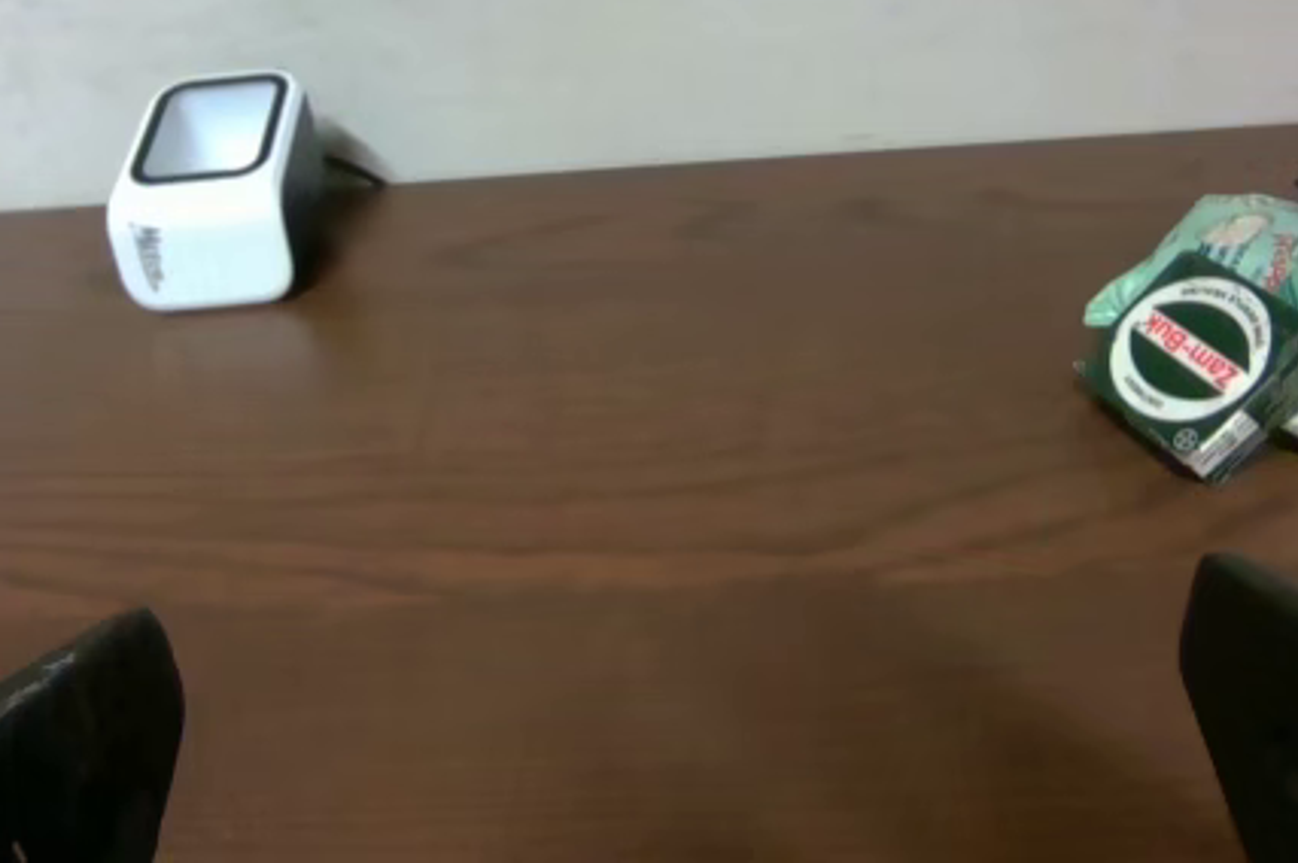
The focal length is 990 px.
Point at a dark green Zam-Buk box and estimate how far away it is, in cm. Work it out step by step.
Location: (1211, 363)
Opposite edges: (1139, 430), (1273, 296)
Apparent span = sqrt((1273 - 1139)**2 + (430 - 296)**2) = 190 px
Real span ~ 6.2 cm
Distance = focal length * real span / apparent span = 990 * 6.2 / 190 = 32.3 cm
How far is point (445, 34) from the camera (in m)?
0.58
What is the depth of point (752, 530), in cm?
34.1
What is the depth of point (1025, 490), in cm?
34.6
